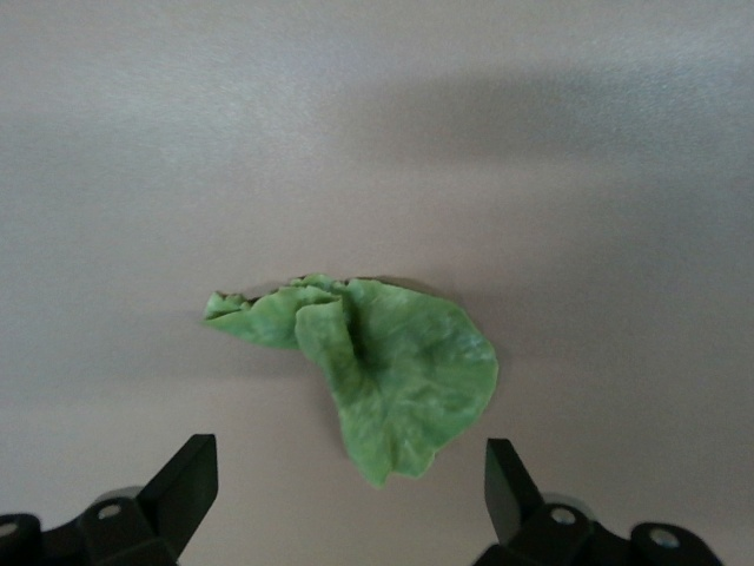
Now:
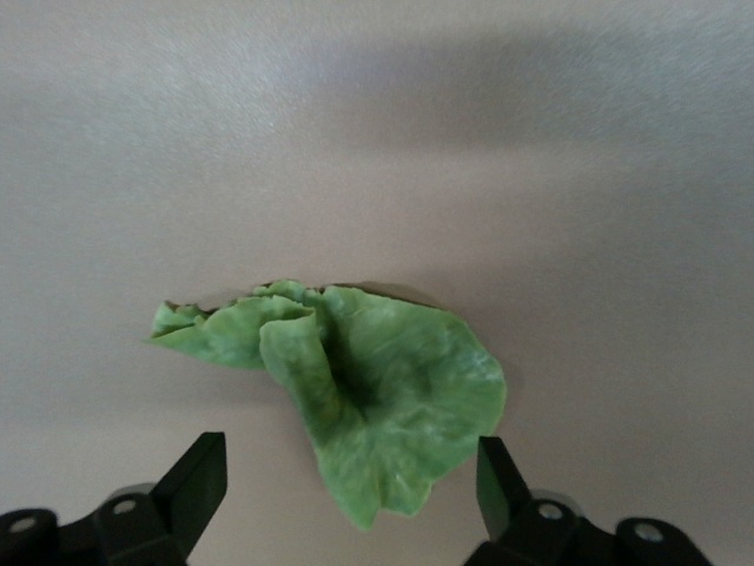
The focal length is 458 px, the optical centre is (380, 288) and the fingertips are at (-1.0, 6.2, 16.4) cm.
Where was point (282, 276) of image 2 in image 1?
[314, 270]
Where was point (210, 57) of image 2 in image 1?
[264, 96]
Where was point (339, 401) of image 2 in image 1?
[360, 373]
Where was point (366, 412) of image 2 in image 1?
[381, 384]
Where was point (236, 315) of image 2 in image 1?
[277, 301]
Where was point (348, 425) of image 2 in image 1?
[366, 395]
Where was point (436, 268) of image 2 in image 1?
[440, 264]
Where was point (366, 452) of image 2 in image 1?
[381, 418]
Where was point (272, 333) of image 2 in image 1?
[307, 315]
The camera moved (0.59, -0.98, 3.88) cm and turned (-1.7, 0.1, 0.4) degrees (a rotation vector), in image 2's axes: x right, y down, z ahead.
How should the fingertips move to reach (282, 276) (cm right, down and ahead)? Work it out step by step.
Match in image 1: (314, 270)
Lens distortion: small
Without the rotation = (314, 270) rotated by (1.7, -0.1, -0.4) degrees = (313, 257)
Disparity in x = 313 - 282 = 31 px
Pixels from centre = 313 - 380 = -67 px
Depth = (focal length · move right - pixels from centre · move ahead) / disparity = (458 · 0.59 - (-67) · 3.88) / 31 = (270.22 - (-259.96)) / 31 = 530.18 / 31 = 17.1 cm
Right of the camera = (x - centre x) · depth / focal length = (282 - 380) · 17.1 / 458 = -3.7 cm
Down from the camera = (y - centre y) · depth / focal length = (276 - 288) · 17.1 / 458 = -0.4 cm
From the fingertips = (right, down, depth) - fingertips = (-3.7, -0.4, 17.1) - (-1.0, 6.2, 16.4) = (-2.7, -6.6, 0.7) cm
Would closing now pinch that exact spot? no
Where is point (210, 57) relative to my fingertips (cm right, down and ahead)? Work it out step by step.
Match in image 1: (264, 96)
Lens distortion: small
Without the rotation = (264, 96) rotated by (1.7, -0.1, -0.4) degrees = (260, 81)
Disparity in x = 260 - 210 = 50 px
Pixels from centre = 260 - 380 = -120 px
Depth = (focal length · move right - pixels from centre · move ahead) / disparity = (458 · 0.59 - (-120) · 3.88) / 50 = (270.22 - (-465.6)) / 50 = 735.82 / 50 = 14.7 cm
Right of the camera = (x - centre x) · depth / focal length = (210 - 380) · 14.7 / 458 = -5.5 cm
Down from the camera = (y - centre y) · depth / focal length = (57 - 288) · 14.7 / 458 = -7.4 cm
From the fingertips = (right, down, depth) - fingertips = (-5.5, -7.4, 14.7) - (-1.0, 6.2, 16.4) = (-4.5, -13.6, -1.7) cm
Would closing now pinch that exact spot? no
